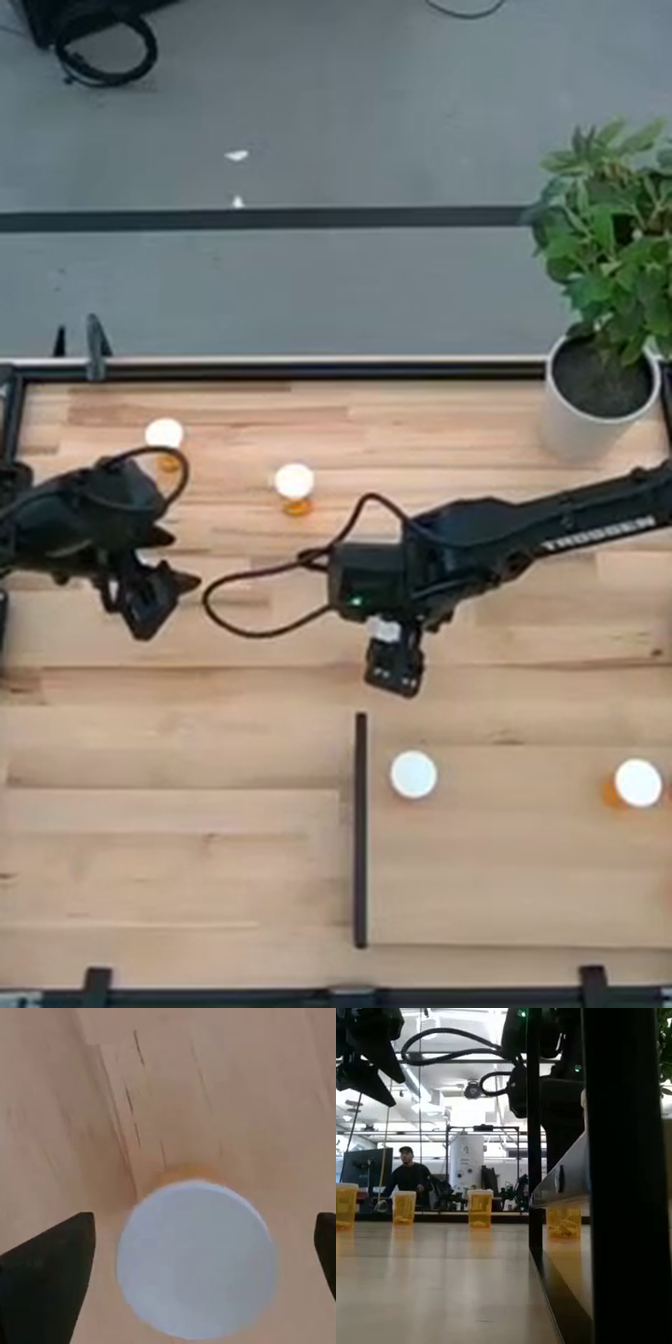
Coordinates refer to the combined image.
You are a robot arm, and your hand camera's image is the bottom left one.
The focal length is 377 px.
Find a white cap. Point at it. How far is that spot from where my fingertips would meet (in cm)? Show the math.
Where the fingertips would meet: at (210, 1226), depth ≈ 10.9 cm
White cap: at (197, 1257), depth ≈ 10.1 cm
Ahead = object depth - fingertip depth = 10.1 - 10.9 = -0.8 cm
Right of the fingertips ≈ -0.4 cm
Down from the fingertips ≈ 0.7 cm
Distance = sqrt(ahead^2 + right^2 + down^2) = sqrt((-0.8)^2 + (-0.4)^2 + 0.7^2) = 1.1 cm
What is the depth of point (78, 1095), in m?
0.16
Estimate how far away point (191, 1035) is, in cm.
15.8
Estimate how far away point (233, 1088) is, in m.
0.16
